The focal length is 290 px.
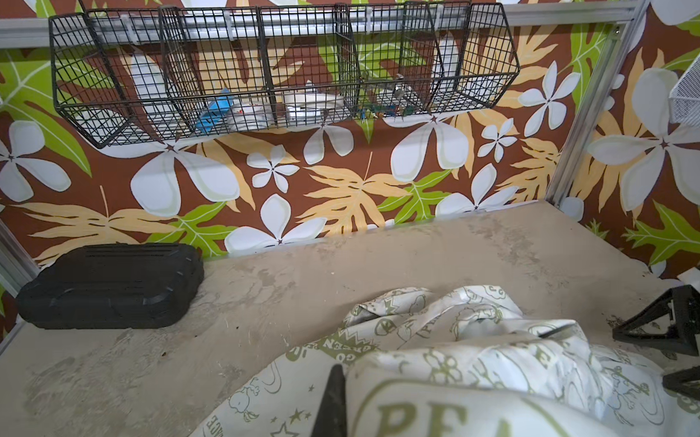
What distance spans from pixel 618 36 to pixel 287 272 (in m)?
0.796

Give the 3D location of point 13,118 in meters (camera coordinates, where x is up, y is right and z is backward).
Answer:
(0.140, -0.506, -0.425)

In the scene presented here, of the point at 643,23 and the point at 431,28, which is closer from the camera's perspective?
the point at 431,28

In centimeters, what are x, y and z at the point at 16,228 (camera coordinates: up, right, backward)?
(-1.6, -59.6, -50.4)

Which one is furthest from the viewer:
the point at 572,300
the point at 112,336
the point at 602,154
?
the point at 602,154

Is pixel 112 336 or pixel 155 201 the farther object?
pixel 155 201

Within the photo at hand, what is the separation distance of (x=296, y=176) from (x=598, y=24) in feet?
2.181

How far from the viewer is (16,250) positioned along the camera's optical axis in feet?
1.681

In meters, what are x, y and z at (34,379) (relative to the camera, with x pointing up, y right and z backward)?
(-0.214, -0.448, -0.399)

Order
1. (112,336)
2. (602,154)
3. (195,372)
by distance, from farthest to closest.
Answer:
(602,154) > (112,336) > (195,372)

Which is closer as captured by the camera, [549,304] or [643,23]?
[549,304]

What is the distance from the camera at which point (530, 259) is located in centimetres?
57.6

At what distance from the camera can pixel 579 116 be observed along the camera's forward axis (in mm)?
675

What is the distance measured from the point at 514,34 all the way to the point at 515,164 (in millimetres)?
279

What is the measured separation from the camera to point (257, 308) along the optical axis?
1.613 feet

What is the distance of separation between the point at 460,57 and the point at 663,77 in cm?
38.8

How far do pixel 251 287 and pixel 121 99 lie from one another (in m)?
0.341

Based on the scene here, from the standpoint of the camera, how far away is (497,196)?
749 mm

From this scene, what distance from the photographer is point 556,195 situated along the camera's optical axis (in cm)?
76.9

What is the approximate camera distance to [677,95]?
1.708 feet

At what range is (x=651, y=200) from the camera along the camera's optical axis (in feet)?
1.911

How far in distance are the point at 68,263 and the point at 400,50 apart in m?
0.668

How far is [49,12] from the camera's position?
0.376 metres
